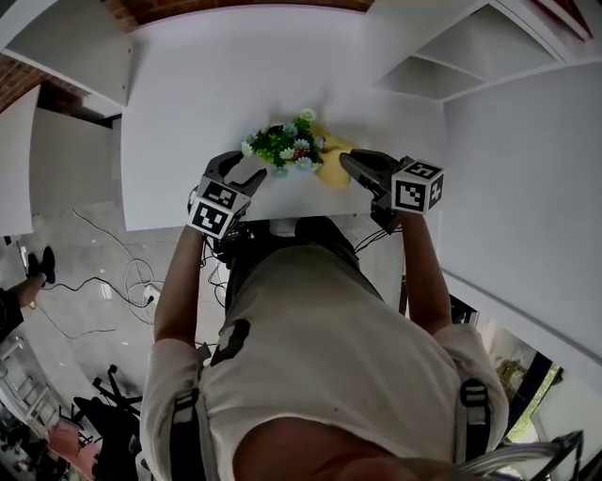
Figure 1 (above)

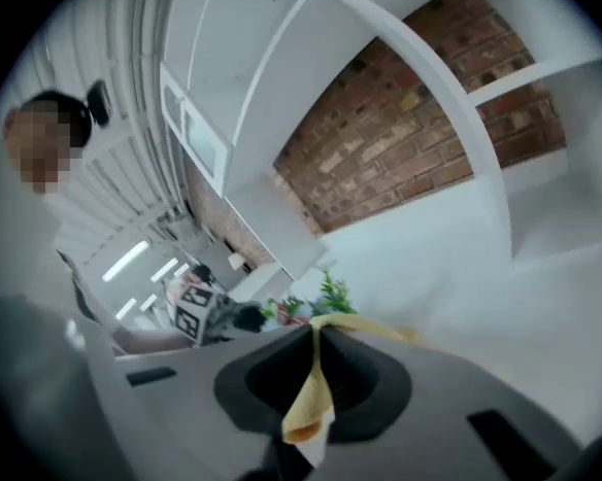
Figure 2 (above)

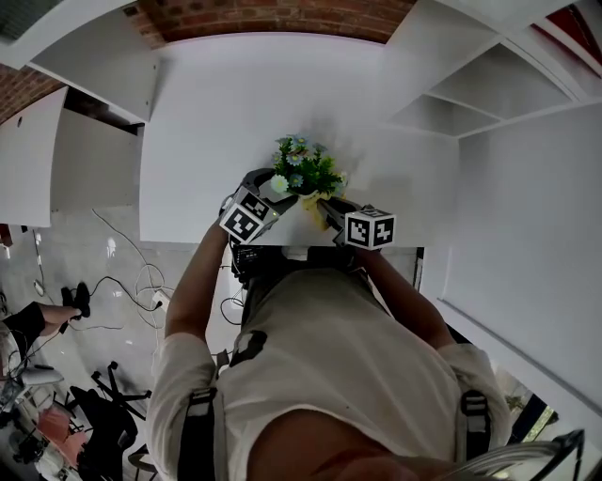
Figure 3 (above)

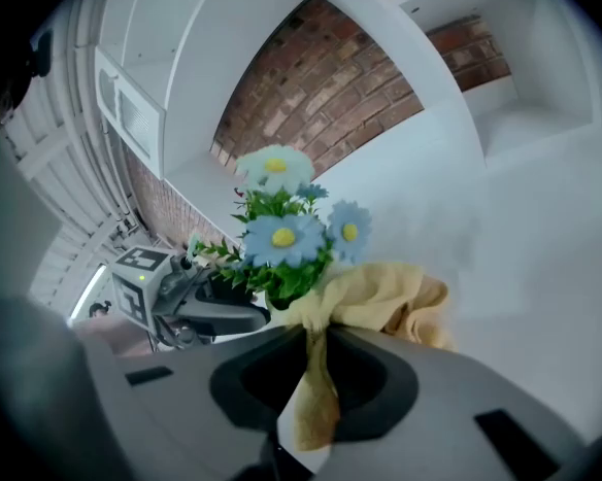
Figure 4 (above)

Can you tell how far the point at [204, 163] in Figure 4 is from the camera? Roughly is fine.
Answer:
Around 600 mm
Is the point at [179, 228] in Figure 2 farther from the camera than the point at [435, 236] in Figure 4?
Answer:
Yes
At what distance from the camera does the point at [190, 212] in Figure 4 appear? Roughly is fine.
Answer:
Around 1305 mm
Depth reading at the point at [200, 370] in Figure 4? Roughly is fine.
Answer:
Around 42 mm
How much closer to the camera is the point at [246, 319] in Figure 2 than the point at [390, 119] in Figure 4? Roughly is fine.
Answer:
70 mm
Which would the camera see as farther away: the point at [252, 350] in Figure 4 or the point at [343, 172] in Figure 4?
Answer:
The point at [343, 172] in Figure 4
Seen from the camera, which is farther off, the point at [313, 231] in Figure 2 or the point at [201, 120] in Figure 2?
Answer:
The point at [313, 231] in Figure 2
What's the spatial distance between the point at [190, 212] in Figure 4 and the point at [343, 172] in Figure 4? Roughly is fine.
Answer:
Around 1455 mm
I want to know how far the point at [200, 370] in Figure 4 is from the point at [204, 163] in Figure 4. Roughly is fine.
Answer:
Around 782 mm
